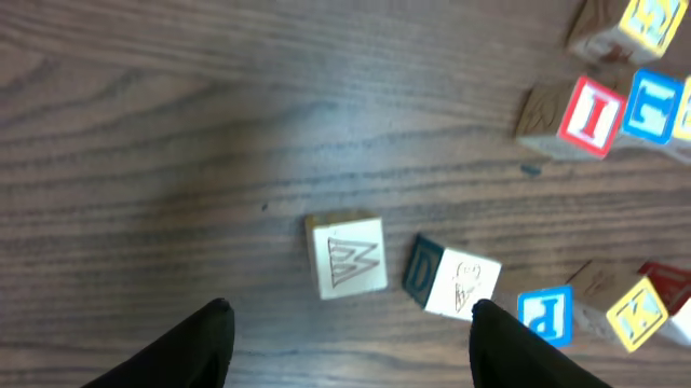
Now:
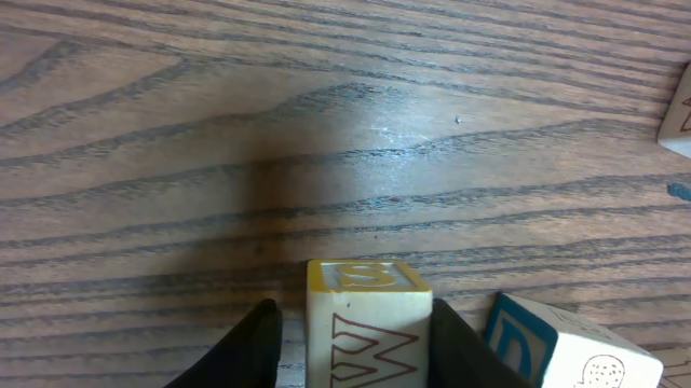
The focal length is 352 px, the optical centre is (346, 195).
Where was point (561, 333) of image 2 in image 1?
[446, 248]
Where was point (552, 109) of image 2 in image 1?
[450, 118]
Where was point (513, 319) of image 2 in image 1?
[424, 248]
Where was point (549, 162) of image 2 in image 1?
[448, 151]
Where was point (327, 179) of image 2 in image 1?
[309, 162]
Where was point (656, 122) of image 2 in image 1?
[514, 127]
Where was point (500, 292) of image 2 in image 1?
[419, 234]
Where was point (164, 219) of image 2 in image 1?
[201, 188]
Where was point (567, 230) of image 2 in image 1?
[460, 194]
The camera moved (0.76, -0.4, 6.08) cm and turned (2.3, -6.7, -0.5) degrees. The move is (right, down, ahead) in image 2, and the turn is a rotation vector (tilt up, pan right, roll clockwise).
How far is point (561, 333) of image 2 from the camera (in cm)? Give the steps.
Match in image 1: (446, 248)
Lens distortion: small
Without the rotation = (446, 248) rotated by (-2.3, 6.7, 0.5) degrees = (493, 266)
Shift in x = 493 − 561 = -68 px
Pixels from centre = 493 − 346 = 147 px
Depth = (focal length × move right − pixels from centre × move ahead) / shift = (352 × 0.76 − 147 × 6.08) / (-68) = (267.52 − 893.76) / (-68) = -626.24 / (-68) = 9.2 cm
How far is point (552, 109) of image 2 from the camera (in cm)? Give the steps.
Match in image 1: (450, 118)
Lens distortion: small
Without the rotation = (450, 118) rotated by (-2.3, 6.7, 0.5) degrees = (496, 131)
Shift in x = 496 − 552 = -56 px
Pixels from centre = 496 − 346 = 150 px
Depth = (focal length × move right − pixels from centre × move ahead) / shift = (352 × 0.76 − 150 × 6.08) / (-56) = (267.52 − 912) / (-56) = -644.48 / (-56) = 11.5 cm
